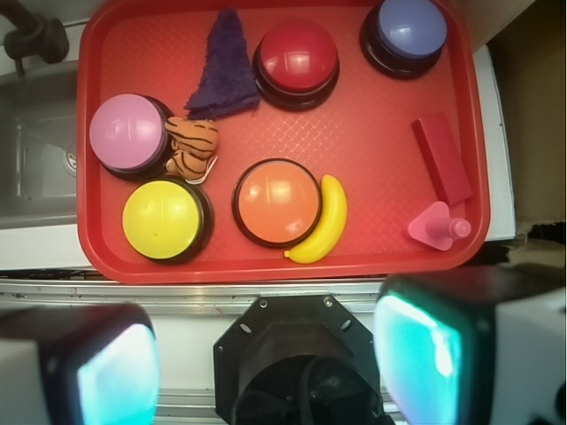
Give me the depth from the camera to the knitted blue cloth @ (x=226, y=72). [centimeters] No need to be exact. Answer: 28 cm.
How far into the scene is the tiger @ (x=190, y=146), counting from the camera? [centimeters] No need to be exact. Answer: 26 cm.
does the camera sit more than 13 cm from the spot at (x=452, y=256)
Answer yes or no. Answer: Yes.
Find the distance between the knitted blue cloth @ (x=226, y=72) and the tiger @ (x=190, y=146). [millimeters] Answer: 89 mm.
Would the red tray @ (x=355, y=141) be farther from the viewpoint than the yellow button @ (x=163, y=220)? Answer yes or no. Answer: Yes.
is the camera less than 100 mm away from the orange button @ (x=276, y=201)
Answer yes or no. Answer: No.
